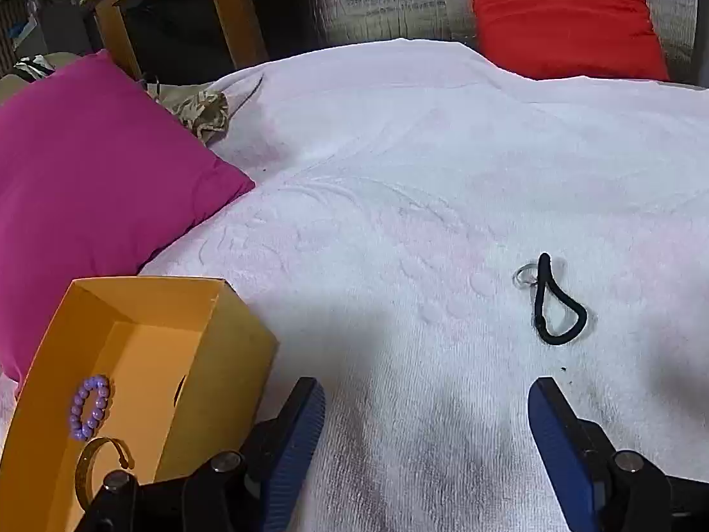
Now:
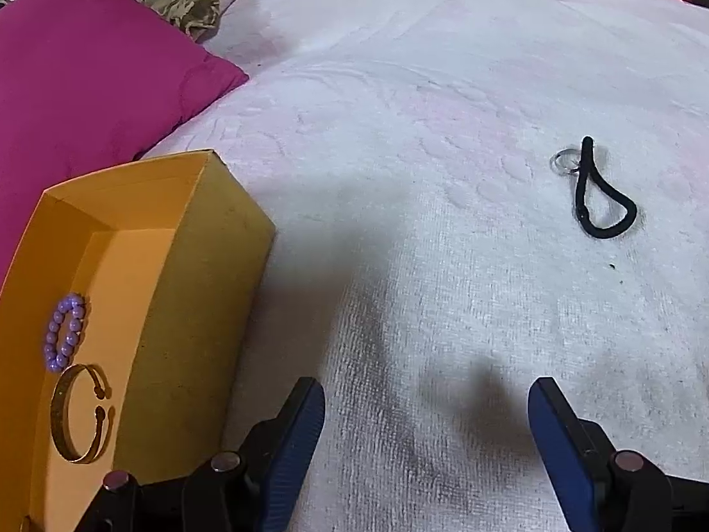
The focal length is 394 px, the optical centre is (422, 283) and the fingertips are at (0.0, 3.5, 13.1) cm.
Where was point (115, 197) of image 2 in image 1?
[137, 297]
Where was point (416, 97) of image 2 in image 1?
[397, 220]
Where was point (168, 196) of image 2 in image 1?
[187, 306]
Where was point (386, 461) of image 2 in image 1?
[363, 531]
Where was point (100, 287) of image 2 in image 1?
[124, 373]
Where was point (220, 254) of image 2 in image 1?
[231, 364]
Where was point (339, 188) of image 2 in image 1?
[329, 306]
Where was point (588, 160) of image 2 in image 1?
[546, 274]
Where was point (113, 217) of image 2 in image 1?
[135, 312]
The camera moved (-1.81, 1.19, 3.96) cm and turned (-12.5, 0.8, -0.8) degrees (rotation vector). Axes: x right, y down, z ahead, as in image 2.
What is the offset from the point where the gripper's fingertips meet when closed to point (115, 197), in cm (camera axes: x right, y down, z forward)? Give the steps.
Match in image 1: (137, 297)
Lens distortion: too large to triangulate
Depth by eye ≈ 18.2 cm
Right of the camera ≈ -18.8 cm
Down from the camera ≈ -5.2 cm
From the fingertips = (right, down, depth) - fingertips = (-18.8, -5.2, 18.2) - (0.0, 3.5, 13.1) = (-18.8, -8.7, 5.1) cm
Would closing now pinch that exact spot? no
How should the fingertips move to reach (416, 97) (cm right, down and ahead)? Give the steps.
Match in image 1: (397, 220)
Lens distortion: too large to triangulate
Depth by eye ≈ 25.3 cm
Right of the camera ≈ -0.4 cm
Down from the camera ≈ -12.9 cm
From the fingertips = (right, down, depth) - fingertips = (-0.4, -12.9, 25.3) - (0.0, 3.5, 13.1) = (-0.4, -16.4, 12.2) cm
Would closing now pinch that exact spot? no
